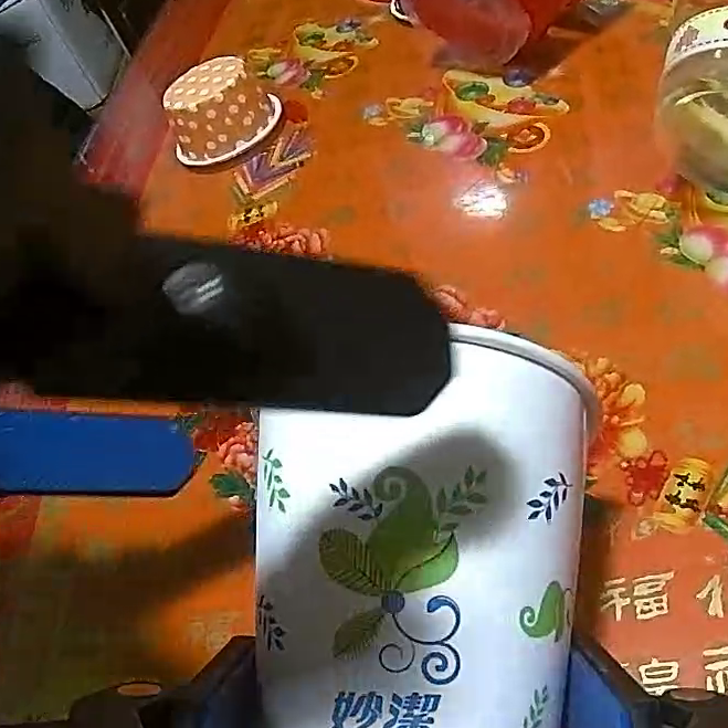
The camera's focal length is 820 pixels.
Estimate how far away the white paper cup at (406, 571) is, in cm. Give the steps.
True span ≈ 4.9 cm
Edge pixels: (256, 557), (576, 588)
Span in the image = √((576 - 256)² + (588 - 557)²) = 321 px
Depth = focal length · true span / span in the image = 820 · 4.9 / 321 = 12.5 cm
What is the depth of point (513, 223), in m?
0.25
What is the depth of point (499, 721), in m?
0.12
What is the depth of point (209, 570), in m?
0.21
